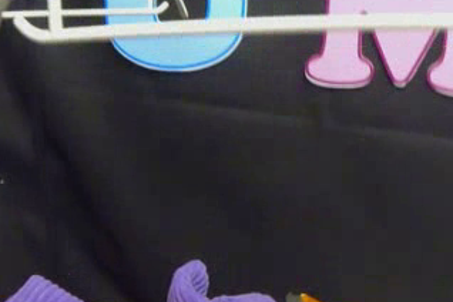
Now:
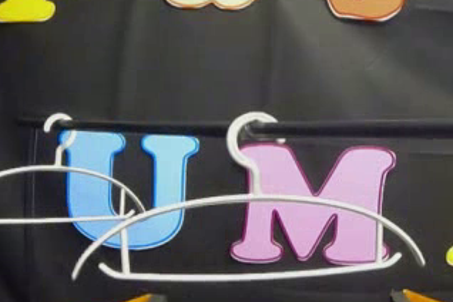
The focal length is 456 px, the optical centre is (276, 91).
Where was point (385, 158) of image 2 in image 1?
out of view
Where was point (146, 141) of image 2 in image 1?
out of view
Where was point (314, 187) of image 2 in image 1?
out of view
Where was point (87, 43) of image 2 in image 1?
out of view
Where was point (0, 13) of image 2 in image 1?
out of view
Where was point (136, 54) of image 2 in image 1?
out of view
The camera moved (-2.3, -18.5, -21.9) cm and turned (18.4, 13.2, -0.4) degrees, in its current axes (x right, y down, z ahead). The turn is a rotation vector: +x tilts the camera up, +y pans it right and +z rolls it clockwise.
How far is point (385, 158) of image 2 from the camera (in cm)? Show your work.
Same point in image 1: out of view, so can't triangulate
Depth by eye ≈ 99.2 cm
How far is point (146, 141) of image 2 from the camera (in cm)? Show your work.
Same point in image 1: out of view, so can't triangulate
Depth by eye ≈ 99.2 cm
